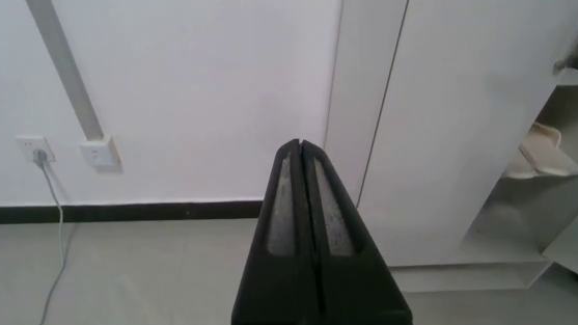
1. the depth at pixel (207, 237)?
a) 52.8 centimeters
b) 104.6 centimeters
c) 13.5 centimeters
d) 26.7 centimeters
b) 104.6 centimeters
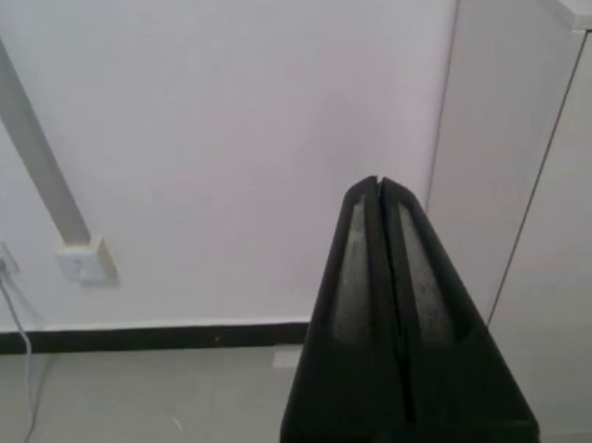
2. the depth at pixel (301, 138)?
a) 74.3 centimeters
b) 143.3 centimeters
a) 74.3 centimeters
